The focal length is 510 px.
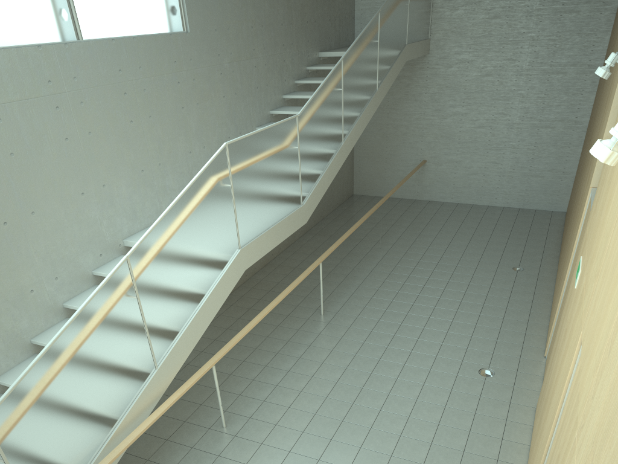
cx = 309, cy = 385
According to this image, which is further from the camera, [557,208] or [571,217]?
[557,208]

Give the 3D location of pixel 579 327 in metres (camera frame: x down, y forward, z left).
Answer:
(-0.36, 3.18, -1.67)

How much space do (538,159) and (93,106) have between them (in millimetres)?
8722

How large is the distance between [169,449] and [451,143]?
9143mm

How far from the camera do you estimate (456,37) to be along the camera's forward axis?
978 cm

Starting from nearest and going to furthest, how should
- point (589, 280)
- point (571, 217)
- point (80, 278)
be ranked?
point (589, 280) → point (80, 278) → point (571, 217)

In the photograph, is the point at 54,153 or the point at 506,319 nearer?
the point at 54,153

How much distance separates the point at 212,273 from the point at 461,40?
8263 mm

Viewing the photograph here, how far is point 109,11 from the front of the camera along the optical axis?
511 cm

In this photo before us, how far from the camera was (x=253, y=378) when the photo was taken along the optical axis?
628cm

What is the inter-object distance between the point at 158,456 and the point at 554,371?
12.5ft

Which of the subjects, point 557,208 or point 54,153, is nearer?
point 54,153

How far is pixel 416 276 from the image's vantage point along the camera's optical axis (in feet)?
27.7

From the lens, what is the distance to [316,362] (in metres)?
6.50

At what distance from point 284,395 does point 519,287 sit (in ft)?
14.4

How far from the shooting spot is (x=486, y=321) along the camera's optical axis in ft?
23.4

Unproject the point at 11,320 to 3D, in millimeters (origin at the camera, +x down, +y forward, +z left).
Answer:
(-611, 4814, 2791)

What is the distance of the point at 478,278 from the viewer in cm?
827

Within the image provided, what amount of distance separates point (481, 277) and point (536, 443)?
4550 mm

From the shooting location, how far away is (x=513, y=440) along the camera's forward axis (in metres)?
5.19

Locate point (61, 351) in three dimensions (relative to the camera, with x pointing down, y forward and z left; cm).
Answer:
(-23, 350, 169)

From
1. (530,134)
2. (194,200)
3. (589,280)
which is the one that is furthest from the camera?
(530,134)

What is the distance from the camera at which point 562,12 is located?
895 centimetres
